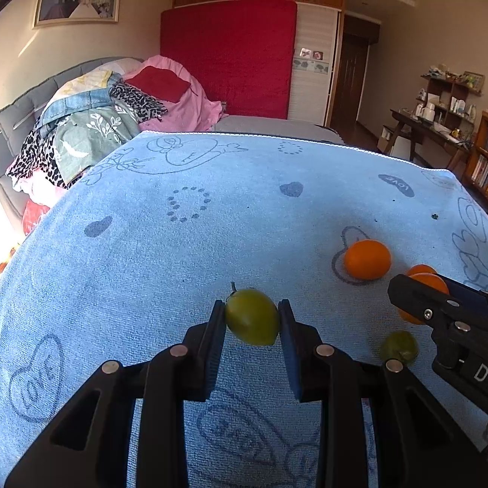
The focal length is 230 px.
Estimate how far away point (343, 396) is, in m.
0.06
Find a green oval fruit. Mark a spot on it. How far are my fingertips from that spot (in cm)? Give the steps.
Where the fingertips would meet: pixel (251, 308), depth ≈ 13.1 cm
Green oval fruit: pixel (250, 314), depth ≈ 10.8 cm
Ahead = object depth - fingertip depth = 10.8 - 13.1 = -2.3 cm
Right of the fingertips ≈ 0.0 cm
Down from the fingertips ≈ -0.3 cm
Total distance = sqrt(ahead^2 + right^2 + down^2) = sqrt((-2.3)^2 + 0.0^2 + (-0.3)^2) = 2.3 cm
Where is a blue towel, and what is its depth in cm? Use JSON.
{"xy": [132, 259], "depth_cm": 18.5}
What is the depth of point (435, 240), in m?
0.24
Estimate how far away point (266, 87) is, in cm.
237.2
